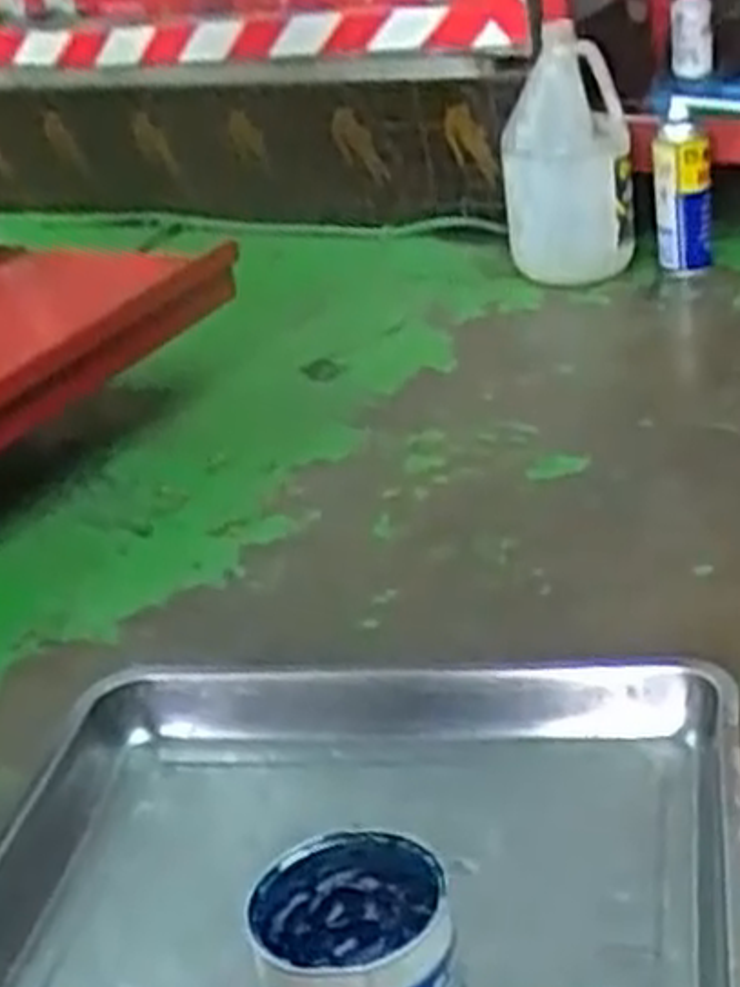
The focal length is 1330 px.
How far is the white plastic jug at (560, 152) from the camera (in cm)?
161.3
